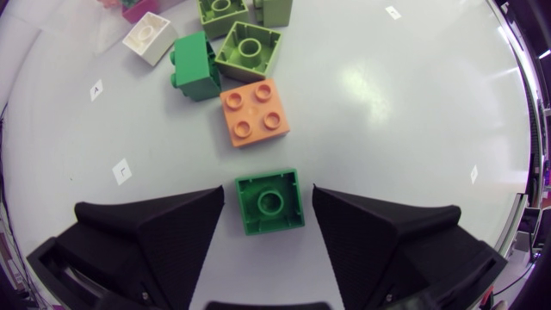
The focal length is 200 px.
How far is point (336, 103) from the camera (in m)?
0.12
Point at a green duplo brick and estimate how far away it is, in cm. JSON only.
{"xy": [269, 201], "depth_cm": 10.6}
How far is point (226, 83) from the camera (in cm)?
12.4
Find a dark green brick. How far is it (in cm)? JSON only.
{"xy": [196, 65], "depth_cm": 9.3}
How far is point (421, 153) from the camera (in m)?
0.12
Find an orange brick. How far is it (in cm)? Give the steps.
Pixel: (255, 113)
Endpoints: (225, 121), (282, 105)
Apparent size = √((282 − 225)² + (121 − 105)²) = 59 px
Actual size ≈ 3.2 cm
Depth = focal length × actual size ÷ apparent size = 200 × 3.2 ÷ 59 = 10.8 cm
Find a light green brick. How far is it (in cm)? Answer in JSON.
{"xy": [248, 50], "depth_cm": 11.4}
